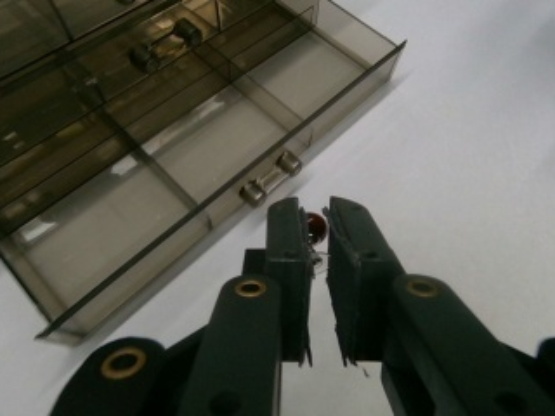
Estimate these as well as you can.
The camera sees the spot at (295, 137) at a depth of 18 centimeters.
The spot at (548, 245) appears at a camera distance of 19 centimeters.
From the viewpoint of this photo, the spot at (134, 101) is 18 centimeters away.
The depth of the spot at (71, 117) is 17 centimeters.
In camera coordinates, the spot at (333, 342) has a depth of 17 centimeters.
Judging by eye, the spot at (40, 383) is 15 centimeters from the camera.
The spot at (287, 172) has a depth from the camera of 19 centimeters.
